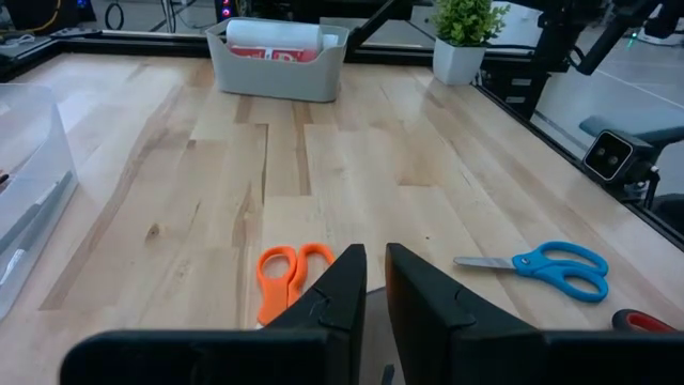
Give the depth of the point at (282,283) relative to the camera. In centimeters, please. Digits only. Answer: 23.2
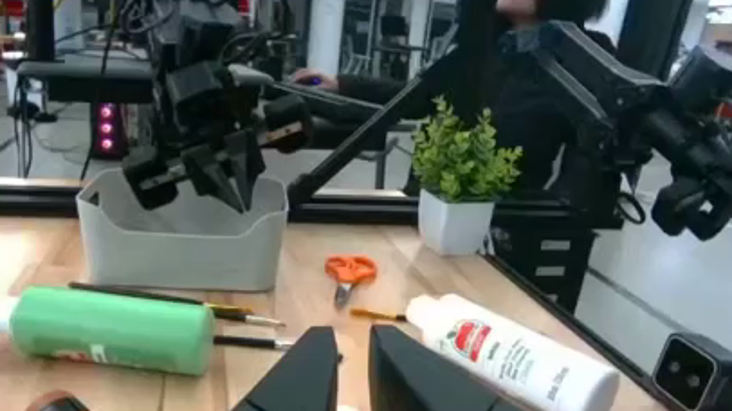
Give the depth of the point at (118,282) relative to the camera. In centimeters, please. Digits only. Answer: 50.0
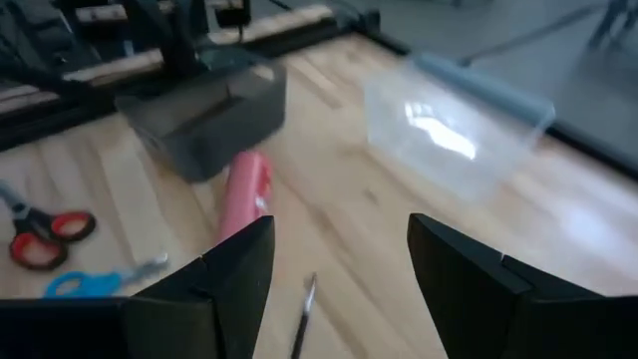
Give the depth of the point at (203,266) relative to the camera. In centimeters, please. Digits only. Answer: 7.1
